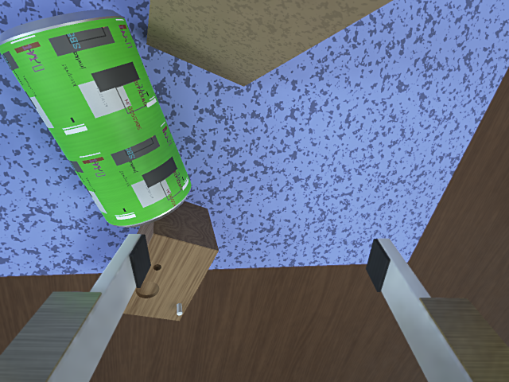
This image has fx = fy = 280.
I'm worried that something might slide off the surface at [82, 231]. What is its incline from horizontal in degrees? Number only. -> 0
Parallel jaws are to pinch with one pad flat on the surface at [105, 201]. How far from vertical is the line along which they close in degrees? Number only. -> 36
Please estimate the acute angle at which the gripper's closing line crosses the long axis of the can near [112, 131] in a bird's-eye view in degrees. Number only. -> 75
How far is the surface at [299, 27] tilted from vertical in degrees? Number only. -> 18
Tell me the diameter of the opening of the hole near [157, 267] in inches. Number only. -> 0.2
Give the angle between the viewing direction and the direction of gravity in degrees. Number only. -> 31
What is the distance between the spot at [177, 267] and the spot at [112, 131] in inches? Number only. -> 4.2
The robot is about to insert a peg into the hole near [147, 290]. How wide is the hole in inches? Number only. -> 0.7
